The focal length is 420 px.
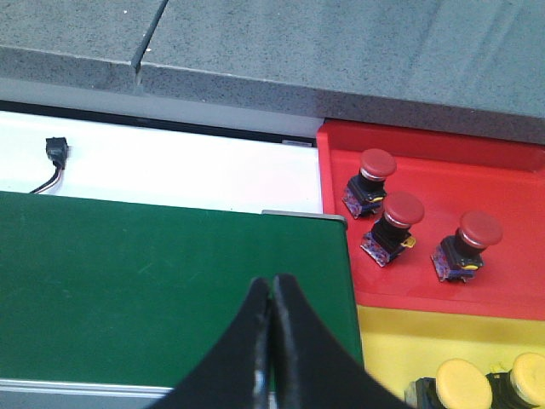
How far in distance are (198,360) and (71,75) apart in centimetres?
34.7

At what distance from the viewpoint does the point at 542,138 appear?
0.51 meters

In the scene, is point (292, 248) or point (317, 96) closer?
point (292, 248)

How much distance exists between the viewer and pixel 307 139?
545 mm

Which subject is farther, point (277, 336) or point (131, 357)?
point (131, 357)

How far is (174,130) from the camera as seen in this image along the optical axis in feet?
1.75

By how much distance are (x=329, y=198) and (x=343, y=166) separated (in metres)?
0.09

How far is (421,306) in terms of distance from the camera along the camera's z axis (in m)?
0.37

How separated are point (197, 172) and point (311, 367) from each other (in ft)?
1.42

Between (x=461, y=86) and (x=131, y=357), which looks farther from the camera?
(x=461, y=86)

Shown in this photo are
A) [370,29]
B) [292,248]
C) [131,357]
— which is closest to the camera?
[131,357]

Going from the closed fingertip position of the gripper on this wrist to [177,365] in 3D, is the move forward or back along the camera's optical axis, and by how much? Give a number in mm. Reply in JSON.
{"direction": "forward", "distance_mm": 163}

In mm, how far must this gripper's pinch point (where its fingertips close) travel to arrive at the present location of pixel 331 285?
226

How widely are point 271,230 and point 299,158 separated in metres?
0.19

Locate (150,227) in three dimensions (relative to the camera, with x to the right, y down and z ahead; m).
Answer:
(-0.099, 0.027, 0.347)

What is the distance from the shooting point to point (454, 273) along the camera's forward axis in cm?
41.0

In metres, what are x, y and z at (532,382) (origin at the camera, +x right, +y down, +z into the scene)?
(0.183, 0.131, 0.294)

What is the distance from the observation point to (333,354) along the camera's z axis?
0.07 meters

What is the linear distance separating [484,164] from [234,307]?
404mm

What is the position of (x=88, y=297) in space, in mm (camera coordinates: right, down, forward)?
(-130, 74, 302)

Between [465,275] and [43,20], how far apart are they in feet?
1.74

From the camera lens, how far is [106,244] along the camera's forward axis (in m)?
0.33

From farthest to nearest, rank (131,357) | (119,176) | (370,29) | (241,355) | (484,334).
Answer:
(370,29) > (119,176) > (484,334) > (131,357) > (241,355)

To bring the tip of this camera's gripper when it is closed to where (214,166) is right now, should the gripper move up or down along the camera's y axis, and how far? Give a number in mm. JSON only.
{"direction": "up", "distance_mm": 65}

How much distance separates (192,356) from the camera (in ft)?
0.93

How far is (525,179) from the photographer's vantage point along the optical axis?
0.55 m

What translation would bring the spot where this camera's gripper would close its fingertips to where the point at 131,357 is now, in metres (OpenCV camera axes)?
(-0.094, 0.076, 0.163)
